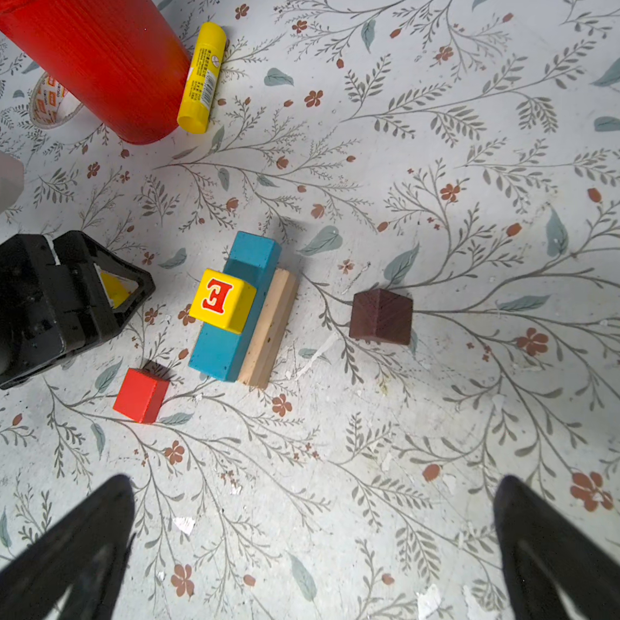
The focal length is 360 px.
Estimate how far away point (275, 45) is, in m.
0.342
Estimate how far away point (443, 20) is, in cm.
29.4
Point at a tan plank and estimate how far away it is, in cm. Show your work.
Position in the image: (270, 331)
Opposite edges: (251, 386), (289, 271)
Apparent size = sqrt((289 - 251)^2 + (386 - 271)^2) = 121 px
Physical size ≈ 7.5 cm
Distance from the camera = focal length * physical size / apparent size = 360 * 7.5 / 121 = 22.3 cm
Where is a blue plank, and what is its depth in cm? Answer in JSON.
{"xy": [222, 352], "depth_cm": 22.6}
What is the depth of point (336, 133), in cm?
29.6
